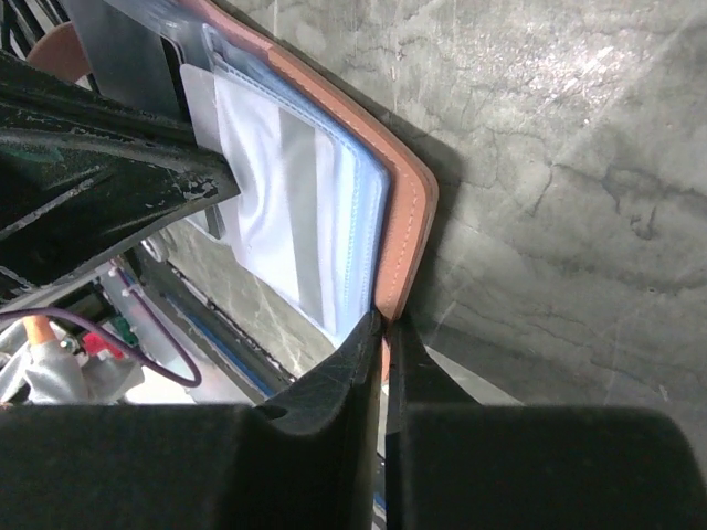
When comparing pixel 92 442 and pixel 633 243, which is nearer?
pixel 92 442

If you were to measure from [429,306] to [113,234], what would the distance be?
109mm

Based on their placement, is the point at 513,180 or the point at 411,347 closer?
the point at 513,180

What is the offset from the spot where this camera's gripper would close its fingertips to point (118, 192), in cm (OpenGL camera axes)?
(-8.4, 4.1, -1.0)

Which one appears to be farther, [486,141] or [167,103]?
[167,103]

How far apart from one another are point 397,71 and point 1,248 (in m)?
0.139

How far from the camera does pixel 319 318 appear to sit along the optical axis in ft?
0.568

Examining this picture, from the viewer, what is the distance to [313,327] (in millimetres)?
218

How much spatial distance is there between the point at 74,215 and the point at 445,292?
124mm

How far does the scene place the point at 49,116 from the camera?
0.142m

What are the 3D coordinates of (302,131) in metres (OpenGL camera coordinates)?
(-0.012, 0.033, -0.121)

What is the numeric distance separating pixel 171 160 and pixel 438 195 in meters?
0.086

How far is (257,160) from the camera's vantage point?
0.142m

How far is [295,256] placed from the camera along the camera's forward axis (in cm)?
16.0

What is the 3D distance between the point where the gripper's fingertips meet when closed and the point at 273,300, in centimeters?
10.3

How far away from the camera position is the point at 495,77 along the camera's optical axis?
8.0cm

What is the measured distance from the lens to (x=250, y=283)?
249 mm

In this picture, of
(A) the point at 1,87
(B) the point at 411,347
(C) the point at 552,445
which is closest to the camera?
(C) the point at 552,445

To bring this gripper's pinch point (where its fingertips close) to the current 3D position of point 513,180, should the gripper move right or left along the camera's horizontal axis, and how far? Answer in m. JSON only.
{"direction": "right", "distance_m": 0.019}

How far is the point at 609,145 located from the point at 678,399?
2.08 inches

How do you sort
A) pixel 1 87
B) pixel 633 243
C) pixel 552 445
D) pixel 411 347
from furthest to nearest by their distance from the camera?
pixel 1 87, pixel 411 347, pixel 633 243, pixel 552 445

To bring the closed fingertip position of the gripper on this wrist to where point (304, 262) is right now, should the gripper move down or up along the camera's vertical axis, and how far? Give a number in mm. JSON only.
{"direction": "up", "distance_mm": 19}

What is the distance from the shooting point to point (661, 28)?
57mm

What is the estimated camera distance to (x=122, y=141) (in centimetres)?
14.5

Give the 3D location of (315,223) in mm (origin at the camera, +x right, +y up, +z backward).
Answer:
(-11, 12, -139)

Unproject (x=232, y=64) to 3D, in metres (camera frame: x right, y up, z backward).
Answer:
(-0.031, 0.052, -0.127)

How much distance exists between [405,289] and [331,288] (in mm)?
35
